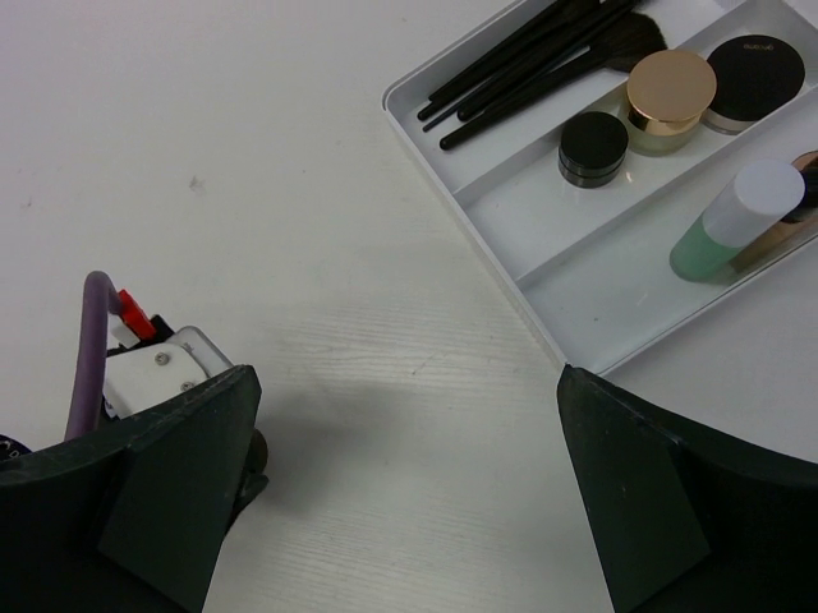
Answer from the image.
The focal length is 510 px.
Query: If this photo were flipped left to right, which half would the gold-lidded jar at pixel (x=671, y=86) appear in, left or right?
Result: left
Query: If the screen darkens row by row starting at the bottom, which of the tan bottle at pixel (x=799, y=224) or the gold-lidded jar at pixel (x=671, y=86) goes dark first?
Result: the tan bottle
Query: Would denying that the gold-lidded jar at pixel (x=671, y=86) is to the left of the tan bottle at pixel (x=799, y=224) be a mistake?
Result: yes
